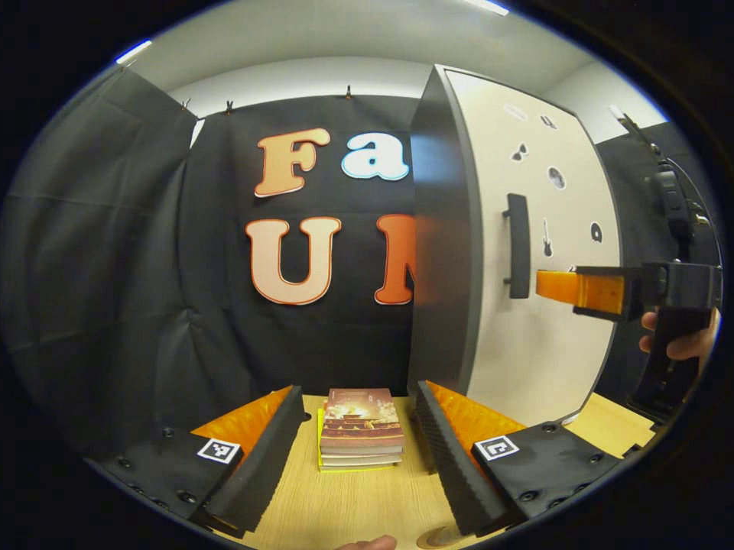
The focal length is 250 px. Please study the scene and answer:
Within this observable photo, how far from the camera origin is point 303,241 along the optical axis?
79.7 centimetres

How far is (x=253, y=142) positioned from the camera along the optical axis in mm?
781

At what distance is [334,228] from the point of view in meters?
0.795

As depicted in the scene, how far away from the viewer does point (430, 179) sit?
483 mm

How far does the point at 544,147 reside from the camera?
0.982 feet

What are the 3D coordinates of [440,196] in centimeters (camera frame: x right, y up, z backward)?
(13.6, 16.6, -42.8)

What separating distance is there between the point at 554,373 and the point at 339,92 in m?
1.313

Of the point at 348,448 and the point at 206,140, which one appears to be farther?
the point at 206,140

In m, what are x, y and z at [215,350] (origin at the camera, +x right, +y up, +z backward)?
(-0.568, -0.320, -0.767)

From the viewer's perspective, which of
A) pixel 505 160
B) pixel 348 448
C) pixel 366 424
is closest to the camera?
pixel 505 160

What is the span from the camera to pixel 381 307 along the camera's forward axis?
795 millimetres

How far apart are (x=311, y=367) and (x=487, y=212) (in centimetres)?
77.3

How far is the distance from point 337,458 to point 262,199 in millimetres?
908

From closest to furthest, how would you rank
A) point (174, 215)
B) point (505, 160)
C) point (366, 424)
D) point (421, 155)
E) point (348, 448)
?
point (505, 160) < point (348, 448) < point (366, 424) < point (421, 155) < point (174, 215)

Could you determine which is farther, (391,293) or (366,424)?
(391,293)

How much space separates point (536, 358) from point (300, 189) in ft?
2.831

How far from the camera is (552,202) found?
0.303 meters

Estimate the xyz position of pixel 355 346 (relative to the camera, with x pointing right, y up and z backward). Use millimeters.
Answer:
(-40, -273, -802)

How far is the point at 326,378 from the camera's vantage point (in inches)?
31.94

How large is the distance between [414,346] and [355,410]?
0.790ft

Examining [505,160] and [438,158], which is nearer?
[505,160]

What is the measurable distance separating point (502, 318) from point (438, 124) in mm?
410

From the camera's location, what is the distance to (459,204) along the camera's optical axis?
0.340 meters
